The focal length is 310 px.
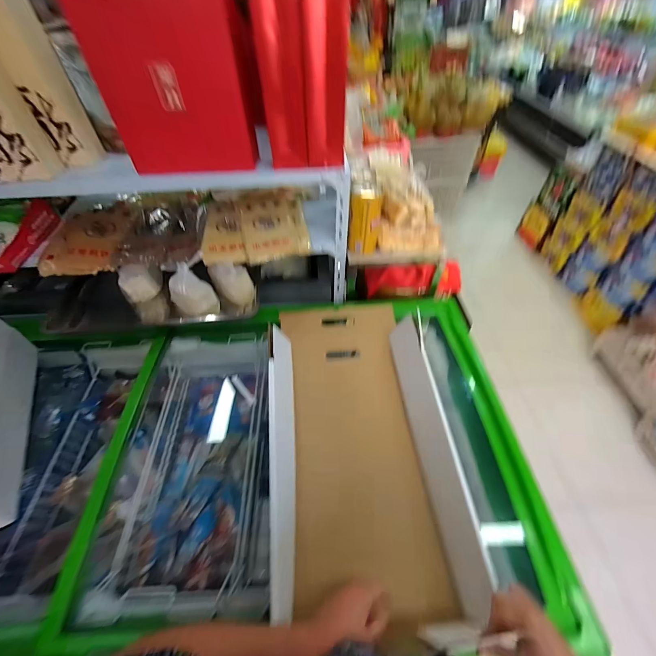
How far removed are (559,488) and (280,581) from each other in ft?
4.89

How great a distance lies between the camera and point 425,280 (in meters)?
1.08

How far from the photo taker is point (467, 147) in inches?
90.24

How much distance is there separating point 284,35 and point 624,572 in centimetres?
204.5

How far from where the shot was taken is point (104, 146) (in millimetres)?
838

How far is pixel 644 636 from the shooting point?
3.738 ft

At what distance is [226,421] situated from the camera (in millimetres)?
1009

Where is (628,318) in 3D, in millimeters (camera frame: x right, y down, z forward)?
(1601, -52, 1679)

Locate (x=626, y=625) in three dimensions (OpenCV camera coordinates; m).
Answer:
(1.111, 1.111, 1.180)

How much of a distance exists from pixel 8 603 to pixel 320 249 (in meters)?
1.12

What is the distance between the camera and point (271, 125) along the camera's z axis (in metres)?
0.68

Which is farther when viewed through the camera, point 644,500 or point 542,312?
point 542,312

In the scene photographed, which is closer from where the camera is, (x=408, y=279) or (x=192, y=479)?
(x=192, y=479)

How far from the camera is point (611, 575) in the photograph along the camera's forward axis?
123.9cm

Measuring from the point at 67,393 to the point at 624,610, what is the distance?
2.13 metres

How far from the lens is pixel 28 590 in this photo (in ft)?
2.36

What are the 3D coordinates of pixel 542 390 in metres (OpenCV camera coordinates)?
(1.180, 0.344, 1.727)

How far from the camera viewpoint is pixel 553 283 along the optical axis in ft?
7.33

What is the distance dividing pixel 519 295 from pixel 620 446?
3.857ft

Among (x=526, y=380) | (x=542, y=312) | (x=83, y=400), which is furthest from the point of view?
(x=542, y=312)

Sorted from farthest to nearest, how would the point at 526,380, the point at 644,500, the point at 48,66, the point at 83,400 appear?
the point at 526,380
the point at 644,500
the point at 83,400
the point at 48,66

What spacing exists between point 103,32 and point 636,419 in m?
2.39
